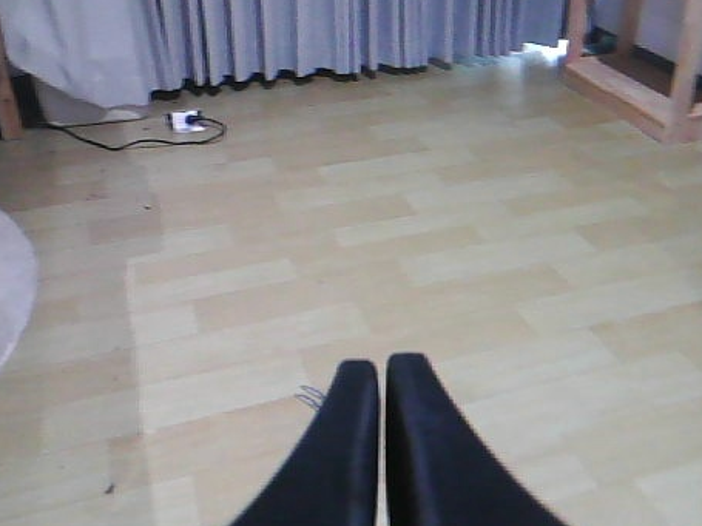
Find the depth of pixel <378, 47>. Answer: 288 cm
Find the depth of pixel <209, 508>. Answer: 125 cm
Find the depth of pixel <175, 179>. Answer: 222 cm
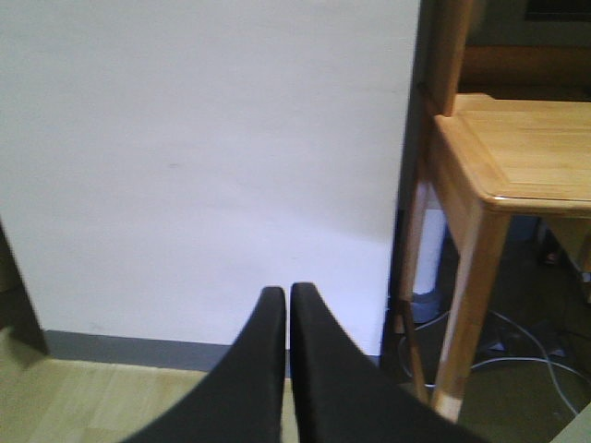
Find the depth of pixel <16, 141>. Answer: 93 cm
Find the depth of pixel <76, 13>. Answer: 78 cm
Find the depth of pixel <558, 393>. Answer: 101 cm
